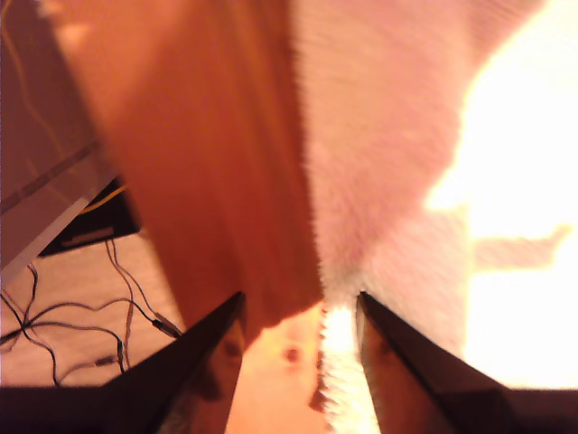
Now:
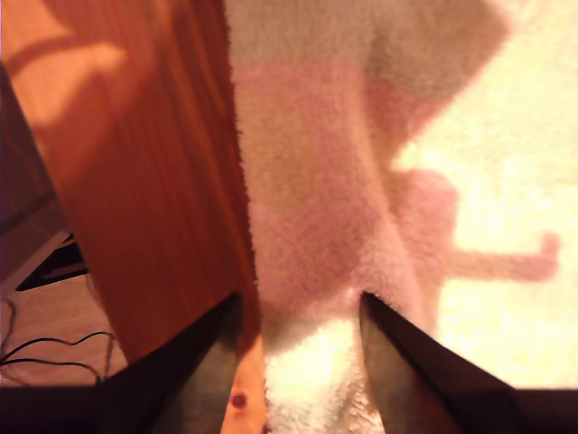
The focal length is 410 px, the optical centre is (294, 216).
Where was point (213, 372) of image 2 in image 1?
on the gripper
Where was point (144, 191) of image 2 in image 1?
[195, 123]
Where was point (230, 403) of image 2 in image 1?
[282, 357]
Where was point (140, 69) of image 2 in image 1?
out of view
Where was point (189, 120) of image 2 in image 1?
[246, 40]
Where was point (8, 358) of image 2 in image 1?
[32, 323]
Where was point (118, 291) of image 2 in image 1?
[167, 236]
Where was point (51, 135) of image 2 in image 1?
[94, 57]
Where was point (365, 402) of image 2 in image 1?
hidden
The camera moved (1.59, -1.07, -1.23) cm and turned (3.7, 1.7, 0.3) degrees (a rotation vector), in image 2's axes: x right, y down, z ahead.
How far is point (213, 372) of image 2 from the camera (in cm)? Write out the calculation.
Same point in image 1: it moves with the camera, so can't triangulate
Depth by eye ~ 9.9 cm
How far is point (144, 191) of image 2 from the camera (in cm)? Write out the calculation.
Same point in image 1: (195, 123)
Lens distortion: small
Without the rotation = (195, 123) rotated by (-3.7, -1.7, -0.3) degrees = (183, 150)
Shift in y = 150 - 191 = -41 px
Pixels from centre = 150 - 216 = -66 px
Depth = (focal length * move down - pixels from centre * move ahead) / shift = (410 * (-1.07) - (-66) * (-1.23)) / (-41) = (-438.7 - 81.18) / (-41) = -519.88 / (-41) = 12.7 cm
